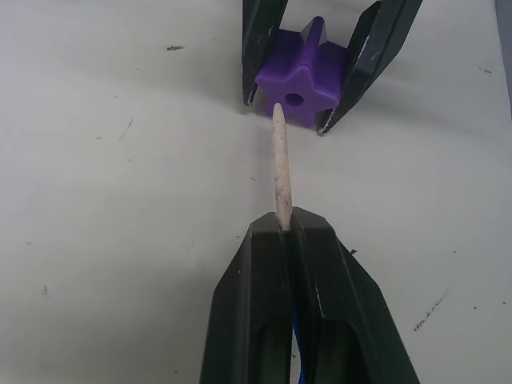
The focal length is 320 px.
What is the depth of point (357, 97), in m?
0.117
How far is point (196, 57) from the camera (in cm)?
14.6
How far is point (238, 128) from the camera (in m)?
0.131
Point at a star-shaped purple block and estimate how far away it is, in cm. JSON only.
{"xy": [299, 78], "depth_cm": 11.1}
